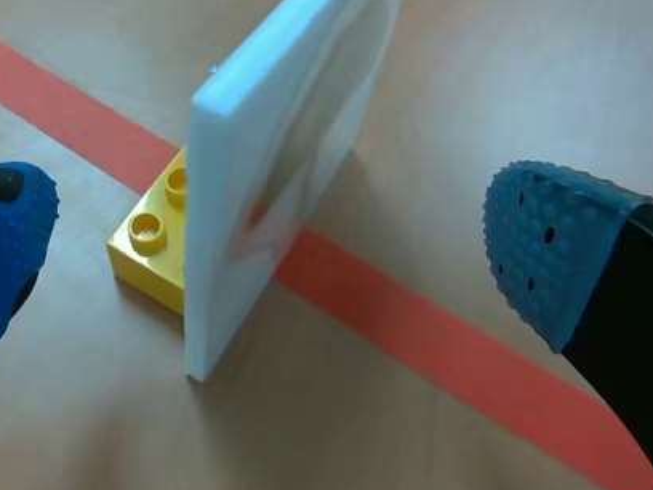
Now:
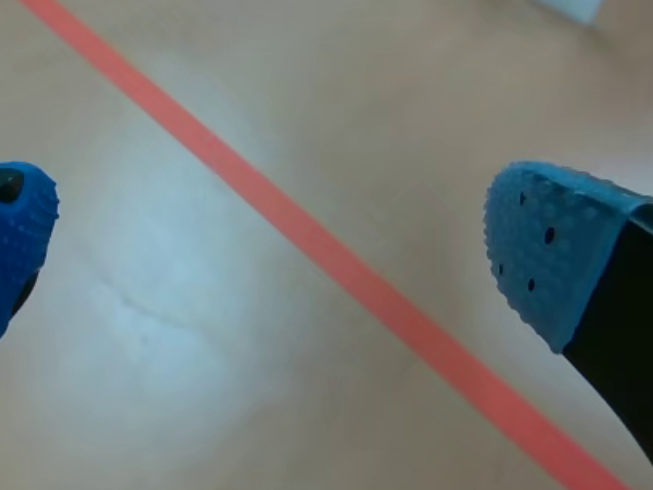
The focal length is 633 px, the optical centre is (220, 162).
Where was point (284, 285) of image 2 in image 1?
hidden
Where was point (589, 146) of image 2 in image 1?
out of view
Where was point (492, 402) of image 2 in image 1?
[407, 337]
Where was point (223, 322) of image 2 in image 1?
out of view
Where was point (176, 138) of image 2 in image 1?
out of view
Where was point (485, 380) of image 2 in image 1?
[392, 301]
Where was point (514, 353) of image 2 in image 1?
[431, 245]
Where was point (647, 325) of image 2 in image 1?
on the gripper
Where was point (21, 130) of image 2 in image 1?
out of view
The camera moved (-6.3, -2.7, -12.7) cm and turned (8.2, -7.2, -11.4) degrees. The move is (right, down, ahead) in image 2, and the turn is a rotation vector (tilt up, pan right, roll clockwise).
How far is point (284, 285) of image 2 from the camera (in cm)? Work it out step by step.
In image 1: hidden, so can't triangulate
Depth by eye ≈ 30.6 cm
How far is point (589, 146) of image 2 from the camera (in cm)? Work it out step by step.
In image 1: out of view, so can't triangulate
Depth by eye ≈ 38.3 cm
